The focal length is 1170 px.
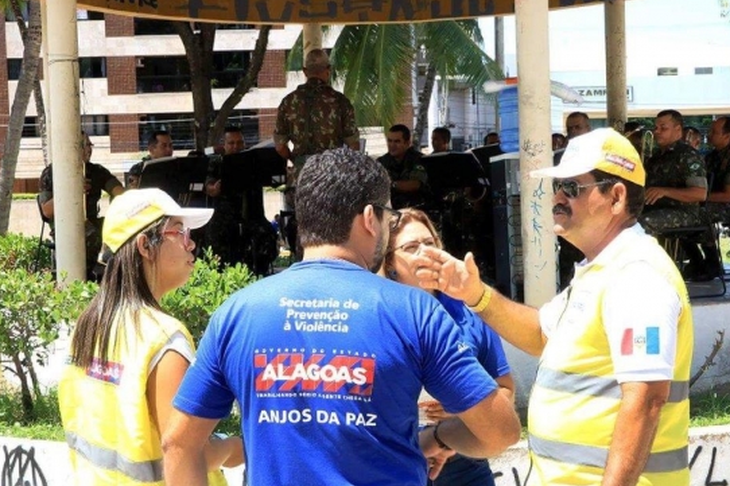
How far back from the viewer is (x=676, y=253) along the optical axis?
9155 millimetres

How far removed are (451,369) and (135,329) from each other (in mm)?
1076

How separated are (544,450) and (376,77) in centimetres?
2325

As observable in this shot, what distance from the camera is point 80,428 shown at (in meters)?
3.37

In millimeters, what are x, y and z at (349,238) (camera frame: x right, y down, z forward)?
(-36, -9, 2703)

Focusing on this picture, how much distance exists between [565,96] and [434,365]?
26.8 ft

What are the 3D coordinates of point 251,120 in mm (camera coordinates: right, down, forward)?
(-4904, -5281, 50476)

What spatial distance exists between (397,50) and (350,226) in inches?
917

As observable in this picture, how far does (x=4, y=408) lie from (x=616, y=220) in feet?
14.7

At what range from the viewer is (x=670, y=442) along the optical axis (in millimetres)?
3202

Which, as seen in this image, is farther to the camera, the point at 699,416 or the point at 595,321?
the point at 699,416

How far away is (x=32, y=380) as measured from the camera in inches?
265

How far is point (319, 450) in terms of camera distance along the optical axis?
2.59 meters

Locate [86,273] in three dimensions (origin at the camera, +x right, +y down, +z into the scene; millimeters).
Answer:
(-2058, 229, 8660)

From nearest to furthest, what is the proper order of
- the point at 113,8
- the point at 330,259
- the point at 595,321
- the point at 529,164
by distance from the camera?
the point at 330,259
the point at 595,321
the point at 529,164
the point at 113,8

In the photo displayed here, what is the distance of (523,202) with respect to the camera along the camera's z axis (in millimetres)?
7631

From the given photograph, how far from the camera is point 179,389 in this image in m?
2.84

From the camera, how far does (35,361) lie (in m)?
7.14

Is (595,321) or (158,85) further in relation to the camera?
(158,85)

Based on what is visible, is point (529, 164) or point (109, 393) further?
point (529, 164)

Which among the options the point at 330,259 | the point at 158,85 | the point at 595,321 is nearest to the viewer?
the point at 330,259

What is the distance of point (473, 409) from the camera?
2615 mm

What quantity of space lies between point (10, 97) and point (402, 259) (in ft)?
176
